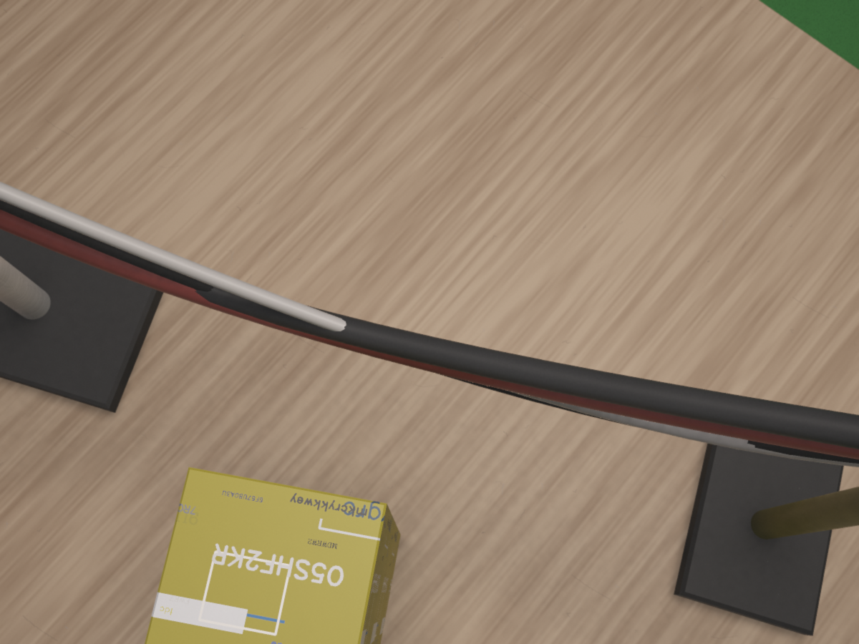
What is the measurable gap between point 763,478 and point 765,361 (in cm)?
6.9

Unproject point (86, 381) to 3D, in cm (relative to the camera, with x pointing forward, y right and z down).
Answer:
(50.7, -18.4, 3.2)

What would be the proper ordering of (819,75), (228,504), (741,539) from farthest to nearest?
(819,75) → (741,539) → (228,504)

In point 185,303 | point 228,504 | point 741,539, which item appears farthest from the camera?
point 185,303

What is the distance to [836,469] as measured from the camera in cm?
49.5

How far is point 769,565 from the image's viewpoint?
0.482 m

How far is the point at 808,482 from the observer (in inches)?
19.42

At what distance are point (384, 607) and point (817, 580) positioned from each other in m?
0.221

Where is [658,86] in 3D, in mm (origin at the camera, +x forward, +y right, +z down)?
(574, 139, -143)

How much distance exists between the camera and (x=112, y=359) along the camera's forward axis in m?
0.510

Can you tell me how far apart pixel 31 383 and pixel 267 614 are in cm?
26.2

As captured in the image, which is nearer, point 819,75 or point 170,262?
point 170,262

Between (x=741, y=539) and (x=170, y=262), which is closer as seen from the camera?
(x=170, y=262)

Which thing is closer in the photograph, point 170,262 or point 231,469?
point 170,262

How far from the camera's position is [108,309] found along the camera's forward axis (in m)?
0.518

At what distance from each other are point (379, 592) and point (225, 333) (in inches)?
8.06

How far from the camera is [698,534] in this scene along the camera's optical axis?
486 mm

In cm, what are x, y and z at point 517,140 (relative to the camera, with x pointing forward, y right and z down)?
(56.3, 5.3, -10.8)

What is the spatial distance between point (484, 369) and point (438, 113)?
0.271 meters

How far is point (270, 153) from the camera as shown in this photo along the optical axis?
56.0 centimetres

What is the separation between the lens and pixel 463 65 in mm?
577

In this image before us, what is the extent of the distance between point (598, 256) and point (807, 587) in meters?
0.207

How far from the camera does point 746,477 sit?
0.494 metres
